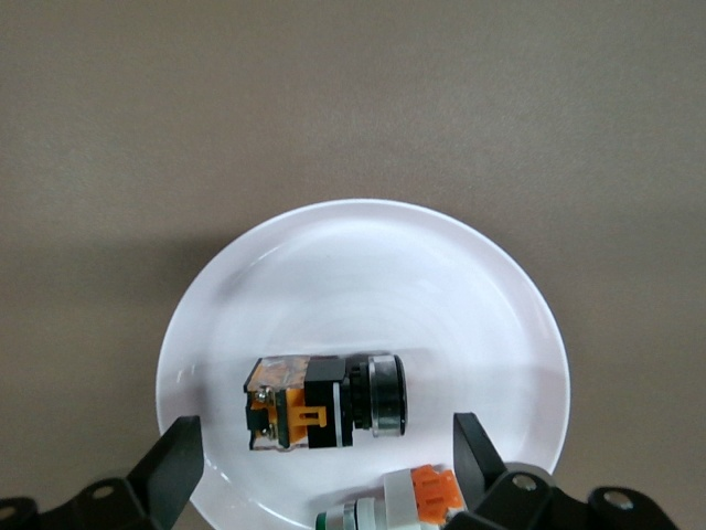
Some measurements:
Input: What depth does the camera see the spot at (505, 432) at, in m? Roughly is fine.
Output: 0.20 meters.
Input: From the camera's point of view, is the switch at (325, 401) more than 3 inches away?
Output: Yes.
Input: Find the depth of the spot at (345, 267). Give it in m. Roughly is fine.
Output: 0.20 meters.
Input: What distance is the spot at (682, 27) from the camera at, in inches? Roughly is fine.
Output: 7 inches.
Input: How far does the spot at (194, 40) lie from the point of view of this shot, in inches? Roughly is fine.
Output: 7 inches.
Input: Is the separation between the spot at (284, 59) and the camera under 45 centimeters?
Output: Yes.
